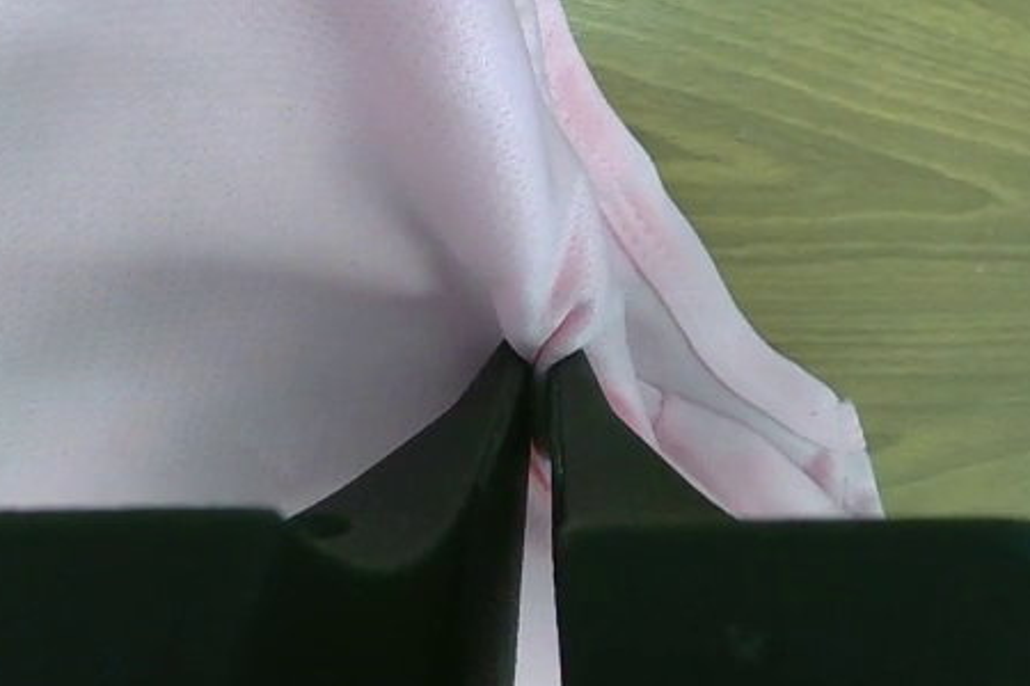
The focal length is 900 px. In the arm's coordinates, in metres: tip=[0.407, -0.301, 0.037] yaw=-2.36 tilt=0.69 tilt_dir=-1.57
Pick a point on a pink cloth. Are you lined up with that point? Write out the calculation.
Pink cloth: at (227, 126)
Spot straight below the gripper: (483, 291)
Offset right in the picture: about -0.043 m
Offset up in the picture: about 0.042 m
Picture right, in the arm's axes = (cos(yaw), sin(yaw)) = (cos(-2.36), sin(-2.36)) = (-0.710, -0.704)
Picture up, in the arm's axes = (-sin(yaw), cos(yaw)) = (0.704, -0.710)
Move = offset right * picture right + offset up * picture up = -0.043 * (-0.710, -0.704) + 0.042 * (0.704, -0.710) = (0.060, 0.000) m
Target = tip + move = (0.407, -0.301) + (0.060, 0.000) = (0.467, -0.301) m
Length of the move = sqrt(0.060^2 + 0.000^2) = 0.060 m
Lined up (within 0.02 m)? 0.060 >= 0.02, so no
